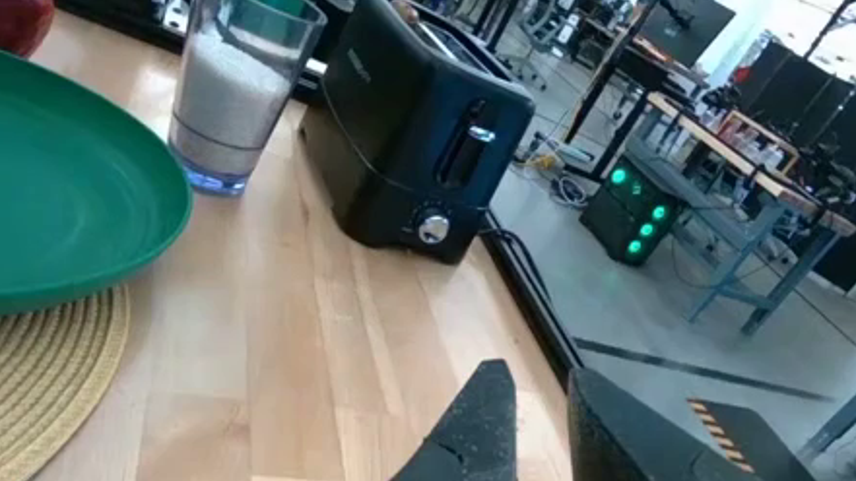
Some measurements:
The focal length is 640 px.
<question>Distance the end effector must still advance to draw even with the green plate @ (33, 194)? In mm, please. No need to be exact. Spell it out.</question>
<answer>two hundred forty-nine millimetres</answer>
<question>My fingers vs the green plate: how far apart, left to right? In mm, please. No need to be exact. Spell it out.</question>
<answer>left two hundred sixty-one millimetres</answer>
